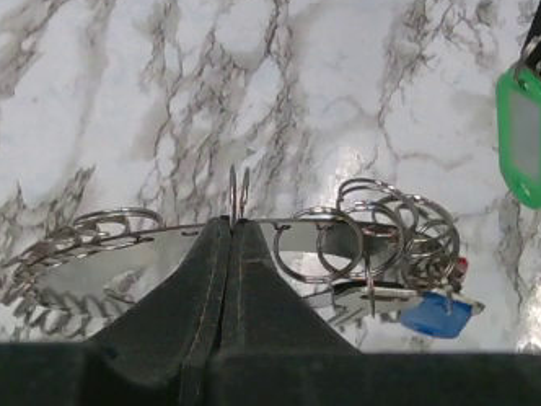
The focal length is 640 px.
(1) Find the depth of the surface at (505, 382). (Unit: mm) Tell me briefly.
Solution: The surface at (505, 382) sits 33 mm from the camera.
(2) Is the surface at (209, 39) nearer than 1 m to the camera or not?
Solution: yes
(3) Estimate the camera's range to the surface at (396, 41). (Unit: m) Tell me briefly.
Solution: Looking through the camera, the surface at (396, 41) is about 0.513 m away.
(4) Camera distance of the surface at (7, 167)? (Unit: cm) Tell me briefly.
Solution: The surface at (7, 167) lies at roughly 48.2 cm from the camera.
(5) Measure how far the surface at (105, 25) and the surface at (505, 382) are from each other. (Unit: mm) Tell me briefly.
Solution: From the surface at (105, 25) to the surface at (505, 382) it is 545 mm.
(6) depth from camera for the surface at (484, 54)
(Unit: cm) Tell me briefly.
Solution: The depth of the surface at (484, 54) is 50.4 cm.
